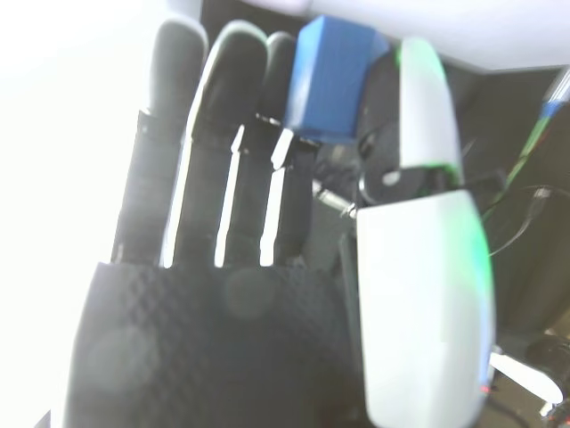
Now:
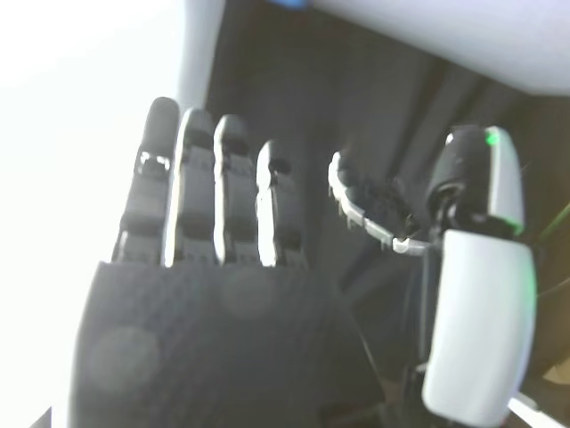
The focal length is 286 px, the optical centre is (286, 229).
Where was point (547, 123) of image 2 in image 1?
[501, 102]
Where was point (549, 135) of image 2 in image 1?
[504, 112]
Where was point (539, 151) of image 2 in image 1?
[497, 128]
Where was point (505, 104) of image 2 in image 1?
[462, 89]
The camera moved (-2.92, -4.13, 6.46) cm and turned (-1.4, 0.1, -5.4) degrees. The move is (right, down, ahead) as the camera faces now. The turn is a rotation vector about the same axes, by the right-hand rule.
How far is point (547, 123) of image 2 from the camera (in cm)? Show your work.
Same point in image 1: (501, 102)
Lens distortion: too large to triangulate
Estimated depth ≈ 61.2 cm
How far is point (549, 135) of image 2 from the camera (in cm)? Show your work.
Same point in image 1: (504, 112)
Lens distortion: too large to triangulate
Estimated depth ≈ 61.2 cm
